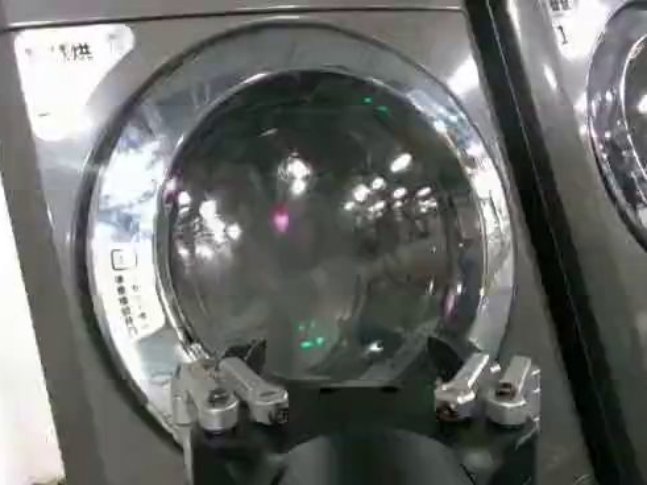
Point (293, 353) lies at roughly 56 centimeters from the camera.
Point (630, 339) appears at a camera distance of 67 centimeters.
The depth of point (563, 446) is 64 centimeters.
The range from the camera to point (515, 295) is 64 centimeters.
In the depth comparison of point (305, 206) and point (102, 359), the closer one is point (102, 359).
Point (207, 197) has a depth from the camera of 54 centimeters.
